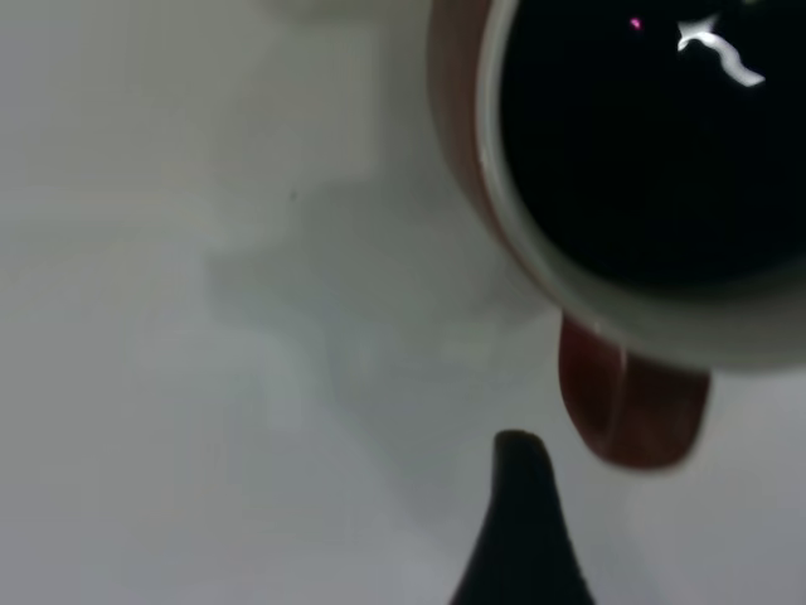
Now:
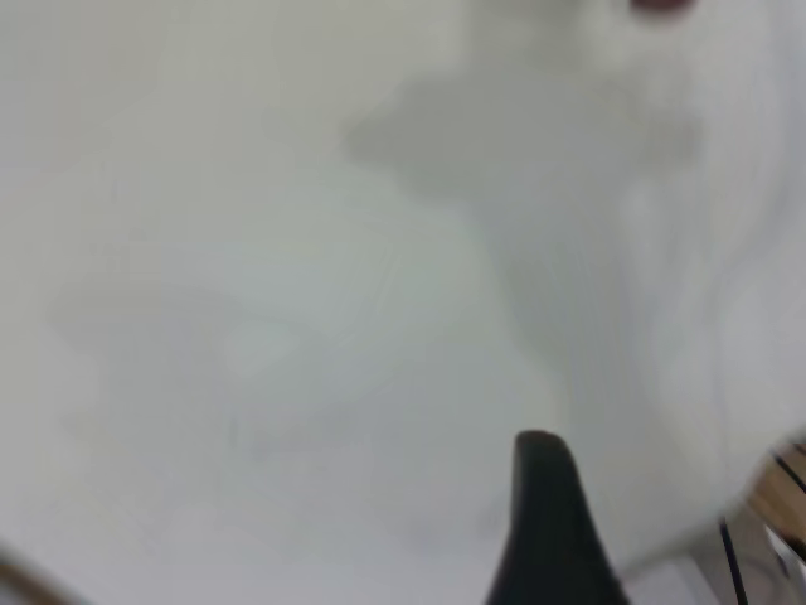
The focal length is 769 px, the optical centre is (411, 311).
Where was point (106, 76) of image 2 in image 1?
out of view
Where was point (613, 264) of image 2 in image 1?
out of view
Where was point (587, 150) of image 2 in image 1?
out of view
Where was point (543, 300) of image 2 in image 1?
out of view
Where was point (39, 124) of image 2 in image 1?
out of view
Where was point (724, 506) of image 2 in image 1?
out of view
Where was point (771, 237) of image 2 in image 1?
out of view
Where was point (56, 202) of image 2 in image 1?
out of view
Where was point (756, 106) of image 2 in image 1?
out of view
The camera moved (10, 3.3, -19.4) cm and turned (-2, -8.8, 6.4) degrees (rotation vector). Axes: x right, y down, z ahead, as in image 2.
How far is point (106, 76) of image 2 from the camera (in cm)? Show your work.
Same point in image 1: out of view, so can't triangulate
Depth ≈ 38.3 cm
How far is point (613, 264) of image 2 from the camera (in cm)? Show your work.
Same point in image 1: out of view, so can't triangulate
Depth ≈ 39.3 cm
